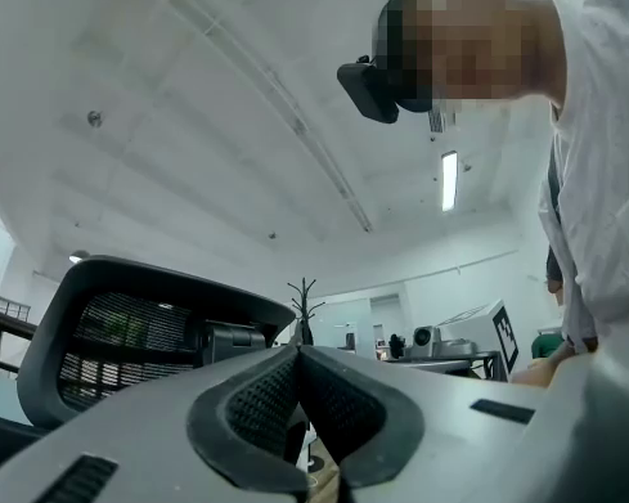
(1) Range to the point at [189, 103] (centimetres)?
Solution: About 173 cm.
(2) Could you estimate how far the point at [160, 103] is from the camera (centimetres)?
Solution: About 159 cm.
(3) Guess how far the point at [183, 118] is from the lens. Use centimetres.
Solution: About 186 cm.
